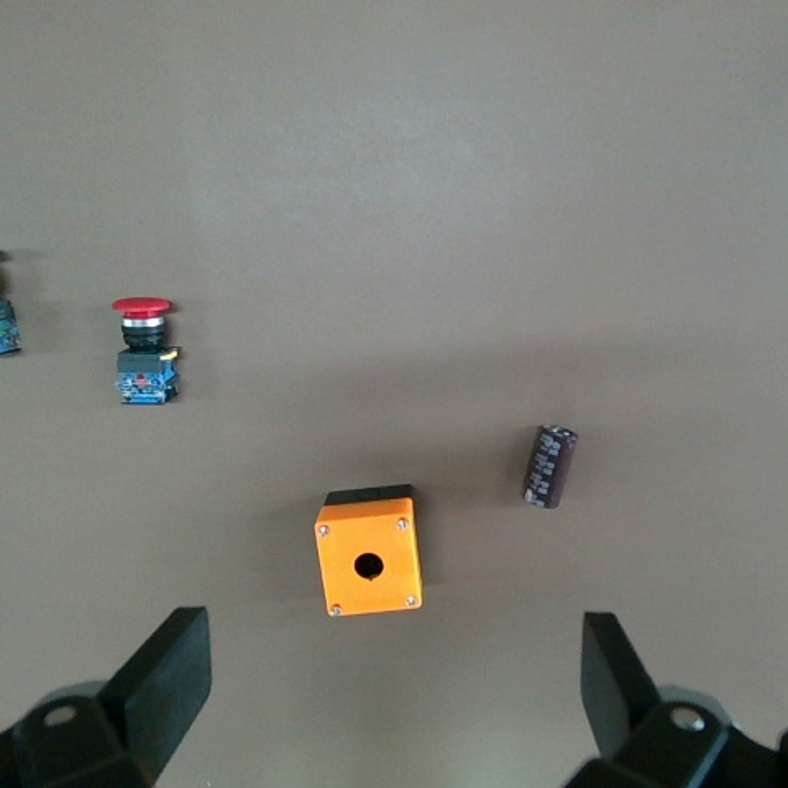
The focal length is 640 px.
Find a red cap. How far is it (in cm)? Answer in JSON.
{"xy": [142, 307], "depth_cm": 45.6}
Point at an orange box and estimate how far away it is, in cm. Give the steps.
Location: (365, 526)
Edge pixels: (362, 490), (373, 611)
Apparent span = √((373 − 362)² + (611 − 490)²) = 121 px
Actual span ≈ 9.4 cm
Distance from the camera = focal length × actual span ÷ apparent span = 640 × 9.4 ÷ 121 = 49.7 cm
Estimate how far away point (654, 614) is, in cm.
56.2
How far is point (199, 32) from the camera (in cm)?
44.3
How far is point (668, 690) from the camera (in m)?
0.572
